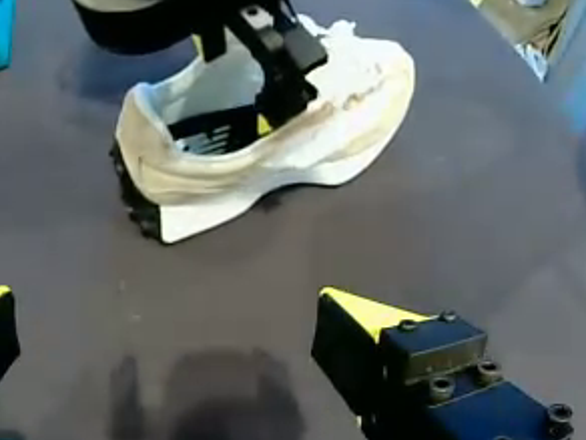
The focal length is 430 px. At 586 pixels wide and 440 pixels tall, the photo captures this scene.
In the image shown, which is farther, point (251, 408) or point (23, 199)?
point (23, 199)

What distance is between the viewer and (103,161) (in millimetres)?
351

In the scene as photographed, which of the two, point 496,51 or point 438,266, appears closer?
point 438,266

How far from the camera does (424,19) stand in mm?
504

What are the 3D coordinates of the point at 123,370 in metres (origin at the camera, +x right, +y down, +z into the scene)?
(-0.114, 0.114, 0.279)

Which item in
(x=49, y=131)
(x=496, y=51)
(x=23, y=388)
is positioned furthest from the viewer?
(x=496, y=51)

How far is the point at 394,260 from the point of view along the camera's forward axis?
1.144 feet

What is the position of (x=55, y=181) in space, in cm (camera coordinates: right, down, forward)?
(-21.0, -2.9, 33.4)

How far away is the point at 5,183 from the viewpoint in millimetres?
324

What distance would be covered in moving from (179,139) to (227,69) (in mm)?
67

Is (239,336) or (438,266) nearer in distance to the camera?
(239,336)

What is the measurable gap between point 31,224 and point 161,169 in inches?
5.87

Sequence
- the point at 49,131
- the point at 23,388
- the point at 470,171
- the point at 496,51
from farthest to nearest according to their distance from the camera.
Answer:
the point at 496,51, the point at 470,171, the point at 49,131, the point at 23,388

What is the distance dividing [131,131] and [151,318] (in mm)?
140

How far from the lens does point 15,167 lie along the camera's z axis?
13.11 inches

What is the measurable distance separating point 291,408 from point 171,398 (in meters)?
0.085

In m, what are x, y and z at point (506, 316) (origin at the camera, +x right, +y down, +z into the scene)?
(0.194, 0.091, 0.338)

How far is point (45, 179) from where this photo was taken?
0.333 meters

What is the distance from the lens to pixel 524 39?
5.928 feet

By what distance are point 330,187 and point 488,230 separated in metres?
0.160

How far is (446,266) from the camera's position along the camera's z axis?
0.352m

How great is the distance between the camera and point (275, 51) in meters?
0.184

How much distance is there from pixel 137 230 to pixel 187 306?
0.077 m
